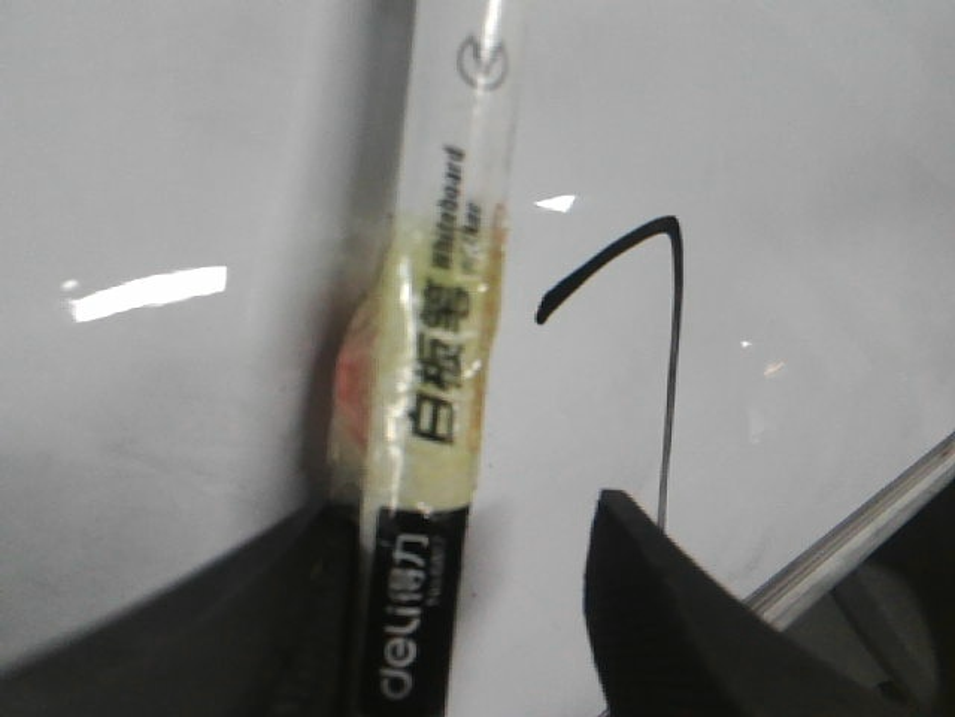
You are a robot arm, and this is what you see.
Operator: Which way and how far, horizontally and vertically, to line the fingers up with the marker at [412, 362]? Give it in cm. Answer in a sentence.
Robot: Pointing the fingers straight at the marker at [412, 362] calls for a shift of 0.8 centimetres to the left and 3.5 centimetres up.
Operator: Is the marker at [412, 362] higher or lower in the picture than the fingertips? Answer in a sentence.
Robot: In the picture, the marker at [412, 362] appears higher than the fingertips.
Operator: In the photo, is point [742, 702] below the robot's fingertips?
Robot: Yes.
